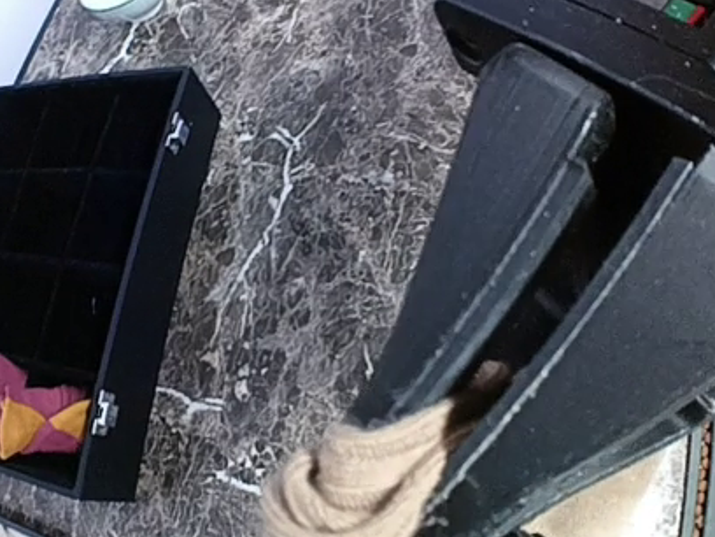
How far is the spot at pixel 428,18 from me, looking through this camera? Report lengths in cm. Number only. 53.6
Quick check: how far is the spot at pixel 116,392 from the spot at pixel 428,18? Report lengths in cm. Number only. 42.7
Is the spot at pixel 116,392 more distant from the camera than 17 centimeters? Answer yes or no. Yes.
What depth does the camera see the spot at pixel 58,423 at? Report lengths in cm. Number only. 38.2
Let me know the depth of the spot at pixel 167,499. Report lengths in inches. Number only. 16.6
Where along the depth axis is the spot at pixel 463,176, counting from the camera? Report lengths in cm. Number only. 7.9
